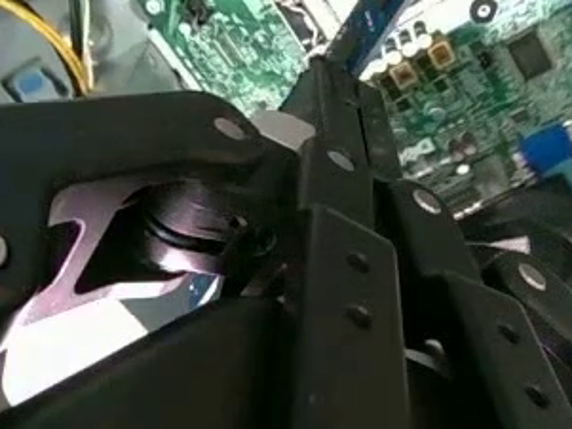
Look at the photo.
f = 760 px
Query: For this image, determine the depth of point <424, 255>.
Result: 4.4 inches
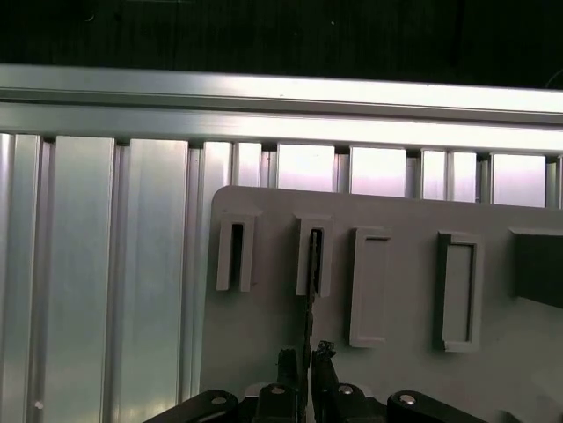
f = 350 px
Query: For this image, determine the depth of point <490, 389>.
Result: 7.2 inches
